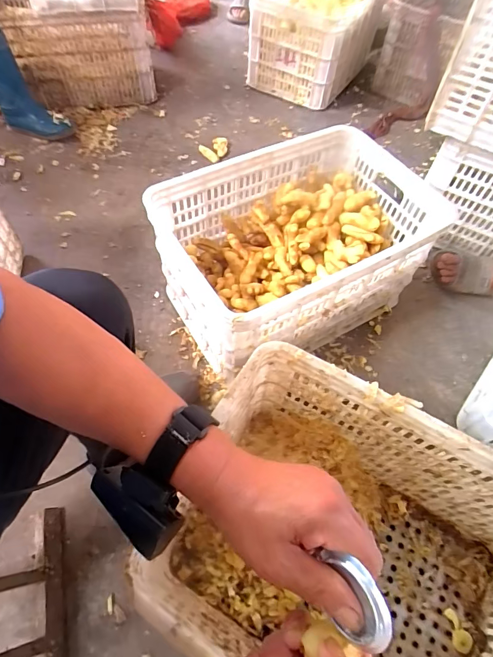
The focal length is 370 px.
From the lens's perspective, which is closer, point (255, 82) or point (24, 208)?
point (24, 208)

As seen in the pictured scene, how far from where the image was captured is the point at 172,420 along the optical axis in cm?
27.0

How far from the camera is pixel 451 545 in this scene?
2.162ft

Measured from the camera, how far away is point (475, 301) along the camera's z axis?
0.952 m

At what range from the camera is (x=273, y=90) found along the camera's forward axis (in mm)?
1411

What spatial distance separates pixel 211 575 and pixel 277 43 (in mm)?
1585

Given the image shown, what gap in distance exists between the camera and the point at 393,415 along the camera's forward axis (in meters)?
0.516

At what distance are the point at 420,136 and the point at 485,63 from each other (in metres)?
0.683

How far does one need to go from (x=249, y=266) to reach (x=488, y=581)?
71.8 centimetres

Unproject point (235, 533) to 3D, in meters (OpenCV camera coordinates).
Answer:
(-0.007, 0.138, 0.251)

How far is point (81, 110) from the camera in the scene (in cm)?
133.0

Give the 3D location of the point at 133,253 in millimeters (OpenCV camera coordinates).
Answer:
(-309, -204, 1018)

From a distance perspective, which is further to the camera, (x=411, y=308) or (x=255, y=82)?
(x=255, y=82)

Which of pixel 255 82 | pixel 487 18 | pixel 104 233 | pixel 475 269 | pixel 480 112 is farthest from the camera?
pixel 255 82

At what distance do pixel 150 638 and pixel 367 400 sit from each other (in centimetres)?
50.2

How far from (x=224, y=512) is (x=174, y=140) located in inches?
51.21

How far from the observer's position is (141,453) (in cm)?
26.8

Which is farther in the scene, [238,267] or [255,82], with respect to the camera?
[255,82]

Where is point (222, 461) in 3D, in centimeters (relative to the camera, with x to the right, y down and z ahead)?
(-1.7, 9.4, 26.4)

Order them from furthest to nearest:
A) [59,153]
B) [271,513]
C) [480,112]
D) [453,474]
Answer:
[59,153] > [480,112] > [453,474] > [271,513]

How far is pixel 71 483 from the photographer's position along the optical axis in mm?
695

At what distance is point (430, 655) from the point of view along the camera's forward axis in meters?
0.582

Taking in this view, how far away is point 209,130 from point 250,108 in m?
0.257
